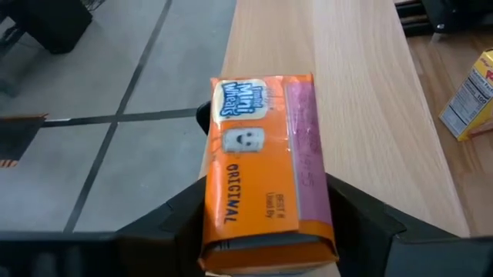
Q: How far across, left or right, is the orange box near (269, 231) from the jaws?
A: Left 0.004 m
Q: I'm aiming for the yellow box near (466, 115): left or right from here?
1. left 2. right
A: 2
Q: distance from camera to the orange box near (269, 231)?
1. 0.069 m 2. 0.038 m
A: 1
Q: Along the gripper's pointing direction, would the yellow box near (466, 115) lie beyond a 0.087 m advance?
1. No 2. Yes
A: 2
